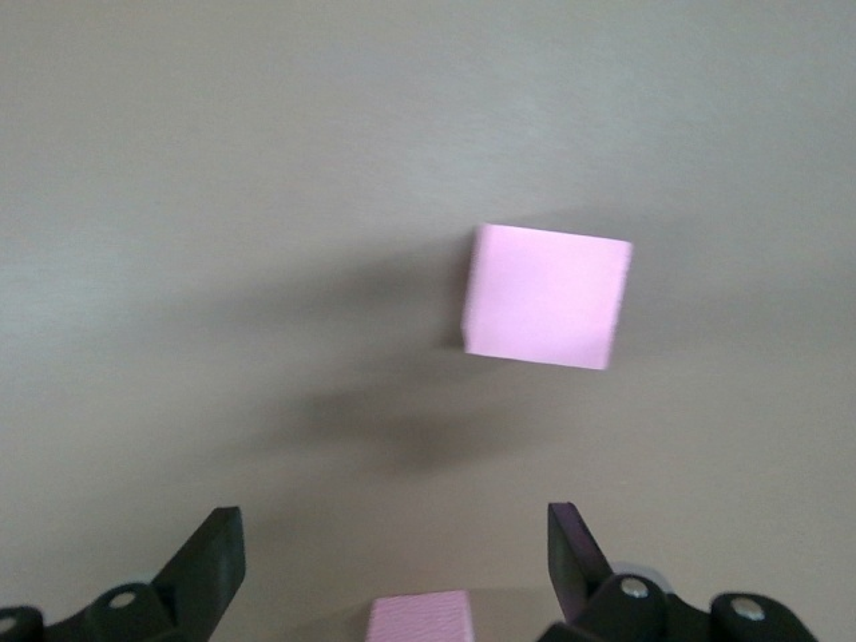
Operator: Is the breadth of the pink block at (x=545, y=293) smaller than 9 cm? (Y/N)
Robot: Y.
